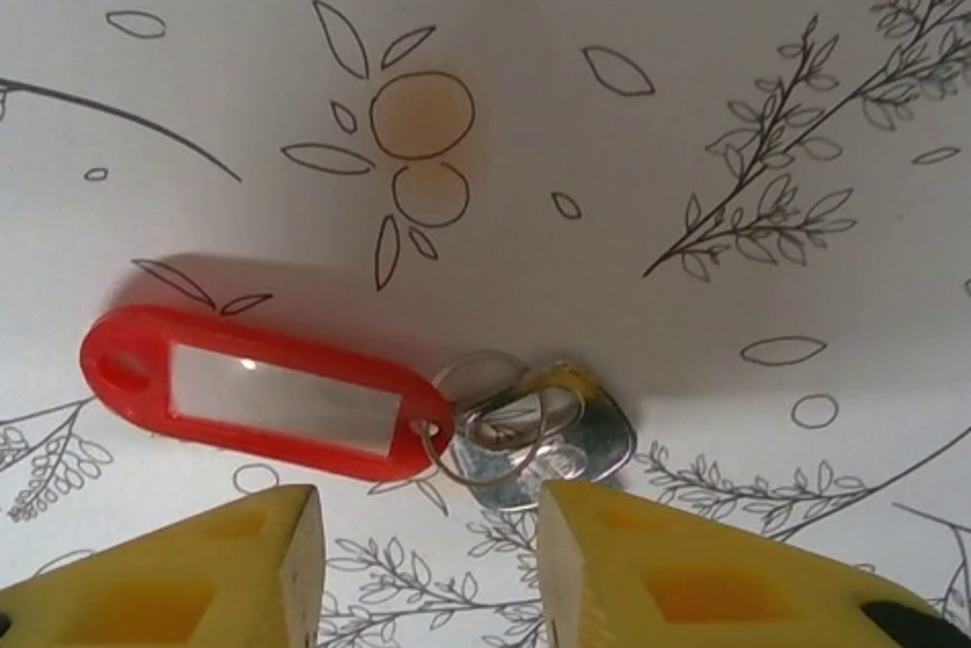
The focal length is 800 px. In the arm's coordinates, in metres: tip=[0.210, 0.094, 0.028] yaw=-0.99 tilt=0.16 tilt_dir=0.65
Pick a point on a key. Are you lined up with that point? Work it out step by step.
Key: at (273, 394)
Spot straight below the gripper: (431, 439)
Offset right in the picture ~ -0.022 m
Offset up in the picture ~ 0.007 m
Picture right, in the arm's axes = (cos(yaw), sin(yaw)) = (cos(-0.99), sin(-0.99)) = (0.549, -0.836)
Picture up, in the arm's axes = (-sin(yaw), cos(yaw)) = (0.836, 0.549)
Move = offset right * picture right + offset up * picture up = -0.022 * (0.549, -0.836) + 0.007 * (0.836, 0.549) = (-0.006, 0.022) m
New position = tip + move = (0.210, 0.094) + (-0.006, 0.022) = (0.204, 0.116) m
Length of the move = sqrt((-0.006)**2 + 0.022**2) = 0.023 m
Lined up (within 0.02 m)? 0.023 >= 0.02, so no
